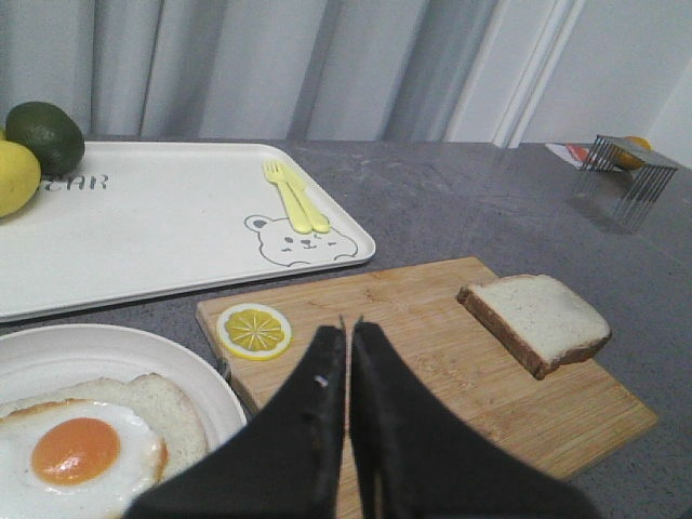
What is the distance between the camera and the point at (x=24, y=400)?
approx. 12.1 inches

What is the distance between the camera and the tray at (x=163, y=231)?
approx. 20.0 inches

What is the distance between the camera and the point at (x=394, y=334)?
approx. 17.8 inches

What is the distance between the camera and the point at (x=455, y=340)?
approx. 18.5 inches

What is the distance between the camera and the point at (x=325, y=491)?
approx. 2.4 inches

